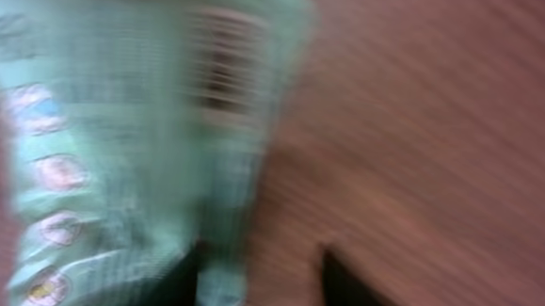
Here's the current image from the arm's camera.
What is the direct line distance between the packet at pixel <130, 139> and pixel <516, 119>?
15 cm.

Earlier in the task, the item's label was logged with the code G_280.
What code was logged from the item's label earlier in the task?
The code logged from the label was G_280.

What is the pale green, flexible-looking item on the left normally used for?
Holding a packaged product

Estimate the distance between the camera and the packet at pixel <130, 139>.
10 cm.

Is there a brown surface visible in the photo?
Yes, there is.

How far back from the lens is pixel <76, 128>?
10 cm.

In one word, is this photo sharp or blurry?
Blurry

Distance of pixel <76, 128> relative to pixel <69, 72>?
2 cm.

